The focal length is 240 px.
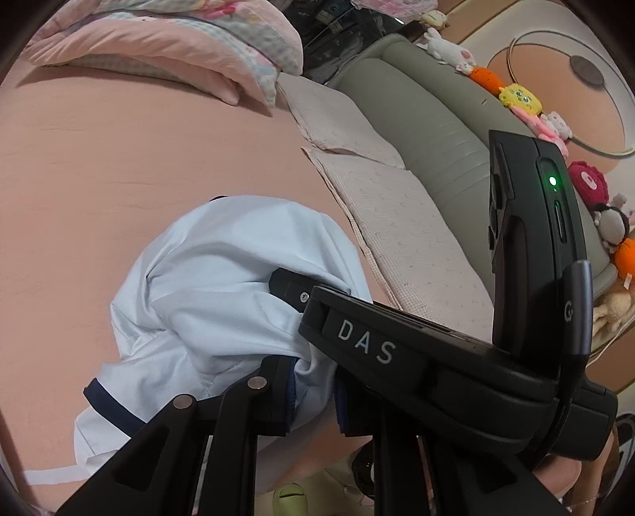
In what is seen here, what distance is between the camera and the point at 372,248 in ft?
1.663

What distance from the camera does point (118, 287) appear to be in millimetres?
210

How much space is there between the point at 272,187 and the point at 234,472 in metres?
0.459

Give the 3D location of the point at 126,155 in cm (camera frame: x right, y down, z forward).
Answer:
(-30.4, -18.9, 27.8)

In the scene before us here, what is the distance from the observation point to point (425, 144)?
0.766 meters

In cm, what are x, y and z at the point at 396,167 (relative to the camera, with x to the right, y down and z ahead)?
(29.2, -36.9, 77.3)

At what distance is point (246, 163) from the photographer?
438 millimetres

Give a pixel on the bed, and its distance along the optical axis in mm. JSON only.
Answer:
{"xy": [118, 158], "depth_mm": 267}

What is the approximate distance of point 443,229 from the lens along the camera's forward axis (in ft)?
2.135

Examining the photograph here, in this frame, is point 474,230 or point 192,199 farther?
point 474,230

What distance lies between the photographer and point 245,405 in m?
0.063

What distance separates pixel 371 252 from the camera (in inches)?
19.99

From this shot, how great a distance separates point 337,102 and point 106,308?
3.572 ft

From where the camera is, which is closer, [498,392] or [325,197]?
[498,392]

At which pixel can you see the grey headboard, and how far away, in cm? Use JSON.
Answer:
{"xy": [429, 118], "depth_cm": 76.0}

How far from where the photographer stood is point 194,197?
0.330 m

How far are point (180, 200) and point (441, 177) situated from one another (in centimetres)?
78.6

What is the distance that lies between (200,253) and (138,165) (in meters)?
0.321
